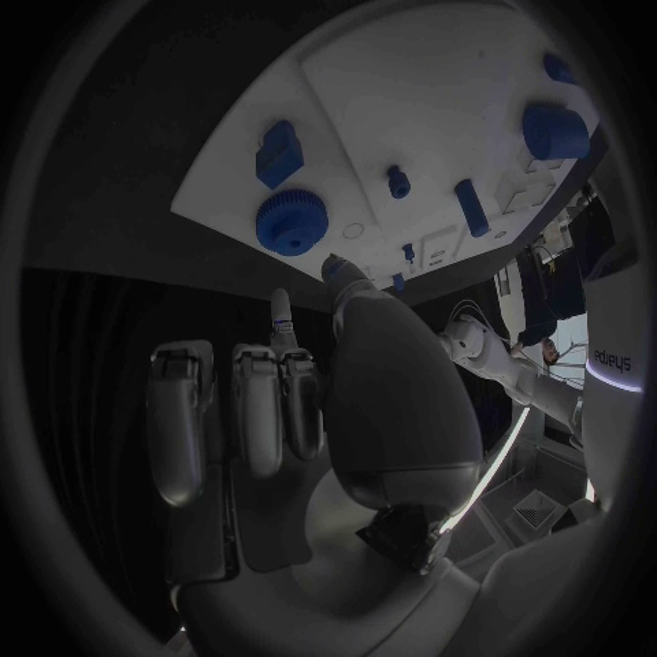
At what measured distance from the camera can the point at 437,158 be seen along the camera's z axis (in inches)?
3.38

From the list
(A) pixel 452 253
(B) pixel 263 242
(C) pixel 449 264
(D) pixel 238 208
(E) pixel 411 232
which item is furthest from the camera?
(C) pixel 449 264

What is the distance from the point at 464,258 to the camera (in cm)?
29.7

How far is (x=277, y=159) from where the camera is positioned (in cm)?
6.8

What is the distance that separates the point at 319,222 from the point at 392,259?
6.75 inches

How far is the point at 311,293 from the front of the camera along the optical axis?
34.1 centimetres

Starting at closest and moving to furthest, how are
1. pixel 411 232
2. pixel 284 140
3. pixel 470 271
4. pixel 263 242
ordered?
pixel 284 140 < pixel 263 242 < pixel 411 232 < pixel 470 271

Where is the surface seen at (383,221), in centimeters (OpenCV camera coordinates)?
(5.3, -7.6, 14.7)

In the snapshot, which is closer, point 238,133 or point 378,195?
point 238,133

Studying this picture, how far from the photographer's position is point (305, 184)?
4.43 inches

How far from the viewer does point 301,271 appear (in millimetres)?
245

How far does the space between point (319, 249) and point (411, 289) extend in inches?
14.30

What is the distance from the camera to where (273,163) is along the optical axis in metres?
0.069

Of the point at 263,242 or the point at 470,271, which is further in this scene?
the point at 470,271

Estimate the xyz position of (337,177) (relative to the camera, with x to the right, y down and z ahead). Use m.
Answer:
(0.009, -0.085, 0.112)

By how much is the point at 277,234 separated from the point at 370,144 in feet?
0.264

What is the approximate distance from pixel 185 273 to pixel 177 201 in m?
0.101

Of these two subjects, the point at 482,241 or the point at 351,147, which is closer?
the point at 351,147

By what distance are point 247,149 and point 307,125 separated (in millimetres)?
35

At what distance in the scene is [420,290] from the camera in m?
0.511

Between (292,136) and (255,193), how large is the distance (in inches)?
1.97

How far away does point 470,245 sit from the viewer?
0.239 meters

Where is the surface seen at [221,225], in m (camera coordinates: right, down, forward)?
(-0.082, -0.066, 0.124)
